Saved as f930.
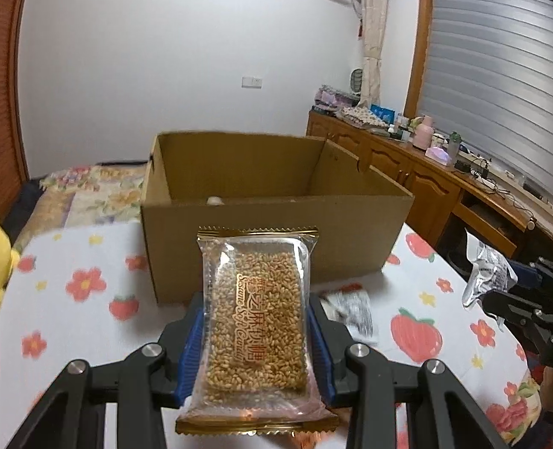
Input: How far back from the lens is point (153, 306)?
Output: Approximately 24.3 cm
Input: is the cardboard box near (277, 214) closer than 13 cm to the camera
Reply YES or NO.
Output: NO
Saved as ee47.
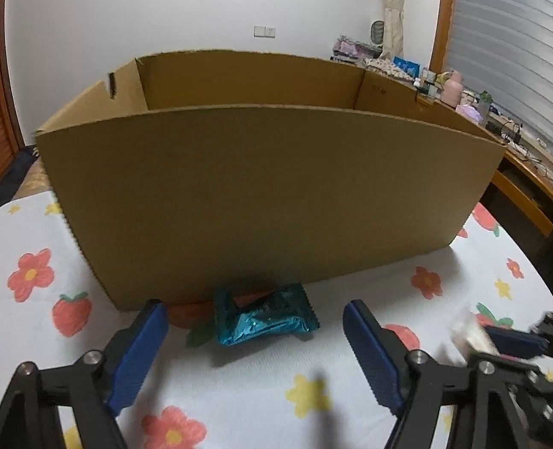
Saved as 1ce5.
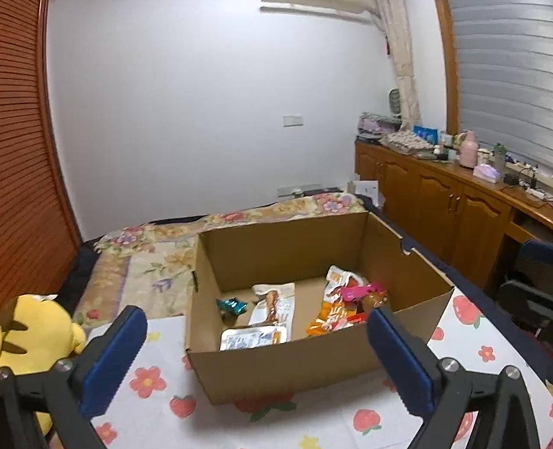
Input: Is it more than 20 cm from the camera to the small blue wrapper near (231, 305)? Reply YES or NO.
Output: YES
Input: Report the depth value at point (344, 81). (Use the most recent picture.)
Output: Approximately 196.8 cm
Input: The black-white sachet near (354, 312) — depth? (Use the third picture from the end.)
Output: Approximately 25.9 cm
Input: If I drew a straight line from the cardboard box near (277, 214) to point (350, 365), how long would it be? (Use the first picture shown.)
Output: Approximately 16.4 cm
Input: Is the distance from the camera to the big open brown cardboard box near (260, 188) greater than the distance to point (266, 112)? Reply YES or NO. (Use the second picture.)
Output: YES
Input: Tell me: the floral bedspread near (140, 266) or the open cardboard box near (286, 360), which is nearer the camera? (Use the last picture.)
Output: The open cardboard box
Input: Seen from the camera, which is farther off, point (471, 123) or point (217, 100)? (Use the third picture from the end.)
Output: Point (217, 100)
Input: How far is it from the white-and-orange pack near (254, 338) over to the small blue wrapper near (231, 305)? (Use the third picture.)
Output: Approximately 9.0 cm
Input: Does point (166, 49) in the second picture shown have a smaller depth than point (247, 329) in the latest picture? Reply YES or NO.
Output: NO
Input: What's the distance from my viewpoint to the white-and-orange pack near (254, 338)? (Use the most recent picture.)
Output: Approximately 30.8 cm
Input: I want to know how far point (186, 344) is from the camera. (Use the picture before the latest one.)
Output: Approximately 13.4 cm
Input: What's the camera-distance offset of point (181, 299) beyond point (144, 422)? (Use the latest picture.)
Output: Approximately 59.4 cm
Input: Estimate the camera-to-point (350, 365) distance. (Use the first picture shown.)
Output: Approximately 7.3 cm
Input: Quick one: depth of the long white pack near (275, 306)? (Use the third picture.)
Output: Approximately 39.1 cm
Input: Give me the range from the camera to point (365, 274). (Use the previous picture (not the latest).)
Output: Approximately 19.2 cm
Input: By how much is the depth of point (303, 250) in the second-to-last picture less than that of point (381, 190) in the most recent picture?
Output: 184.7 cm
